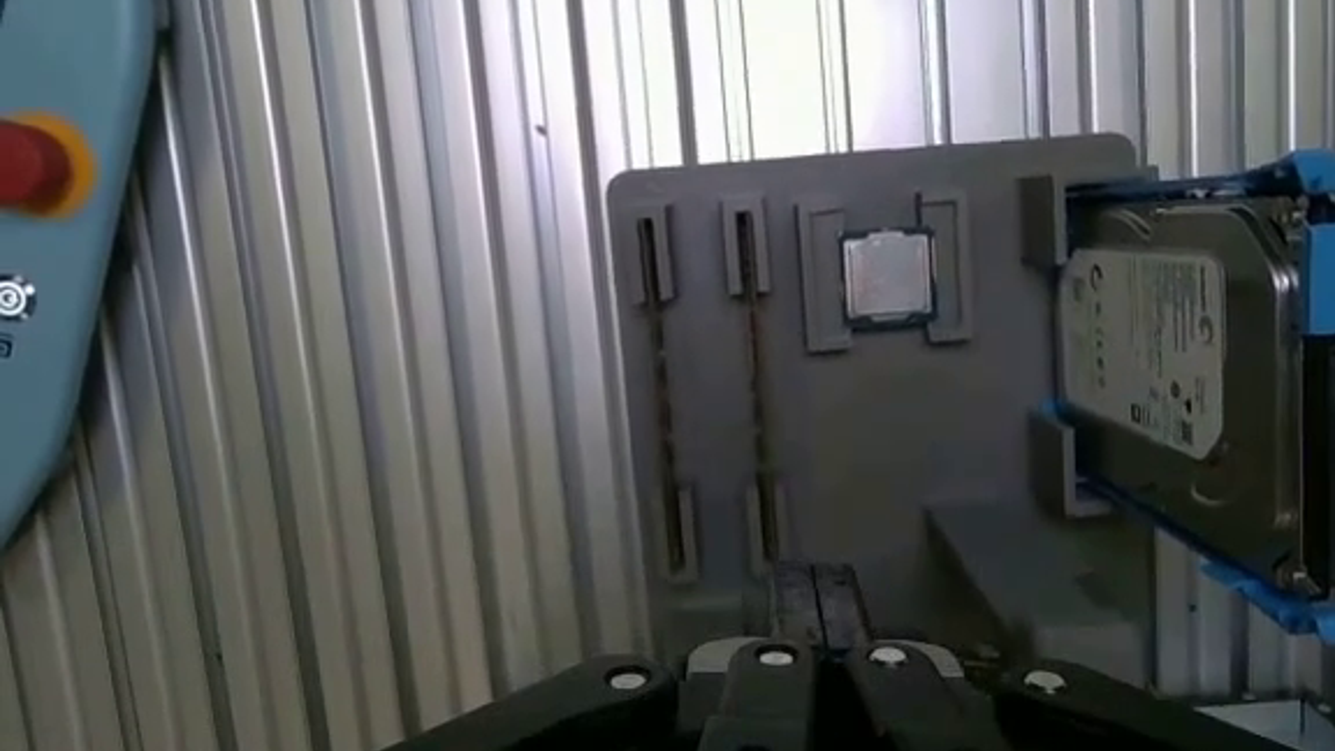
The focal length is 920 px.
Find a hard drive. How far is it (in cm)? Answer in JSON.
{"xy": [1183, 385], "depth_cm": 26.6}
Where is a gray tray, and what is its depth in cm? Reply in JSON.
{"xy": [974, 446], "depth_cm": 36.8}
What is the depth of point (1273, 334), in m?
0.222
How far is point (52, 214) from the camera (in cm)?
32.6
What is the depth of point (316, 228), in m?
0.361
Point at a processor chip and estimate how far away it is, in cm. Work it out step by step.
Pixel: (881, 274)
Endpoints: (887, 230), (887, 323)
Size in the image = 323 - 230 = 93 px
Real size ≈ 3.5 cm
Distance from the camera = focal length · real size / size in the image = 920 · 3.5 / 93 = 34.6 cm
